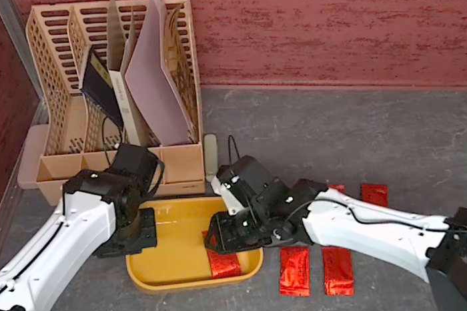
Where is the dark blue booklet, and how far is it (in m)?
(95, 86), 0.999 m
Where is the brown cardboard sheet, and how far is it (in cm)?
(114, 19), 101.9 cm
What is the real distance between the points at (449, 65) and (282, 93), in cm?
42.9
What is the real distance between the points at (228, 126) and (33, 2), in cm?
51.8
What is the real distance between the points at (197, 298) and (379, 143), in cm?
54.4
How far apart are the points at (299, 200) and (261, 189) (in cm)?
6.9
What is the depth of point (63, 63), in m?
1.116
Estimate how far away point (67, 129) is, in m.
1.145
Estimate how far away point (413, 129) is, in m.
1.159
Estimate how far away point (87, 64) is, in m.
1.036
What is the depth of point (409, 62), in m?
1.210
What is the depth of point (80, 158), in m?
0.976
